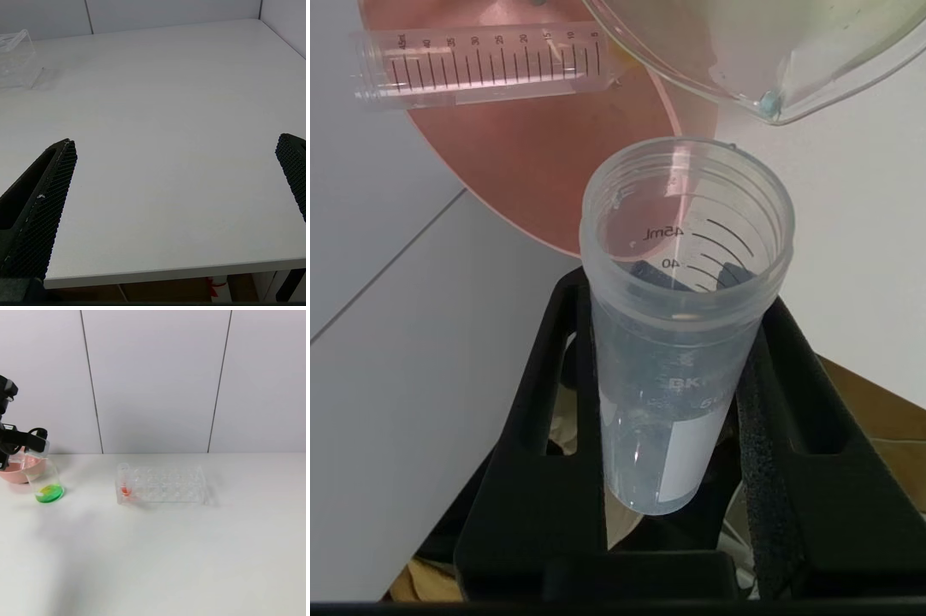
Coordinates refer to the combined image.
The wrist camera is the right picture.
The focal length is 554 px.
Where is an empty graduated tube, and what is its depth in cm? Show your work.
Location: (486, 67)
Edges: (357, 71), (622, 59)
Size in pixels = sqrt((622 - 357)^2 + (71 - 59)^2) = 265 px
Actual size ≈ 10.7 cm
Depth = focal length * actual size / size in pixels = 554 * 10.7 / 265 = 22.4 cm
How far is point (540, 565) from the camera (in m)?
0.065
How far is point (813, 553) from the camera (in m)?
0.065
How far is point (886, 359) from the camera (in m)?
0.319
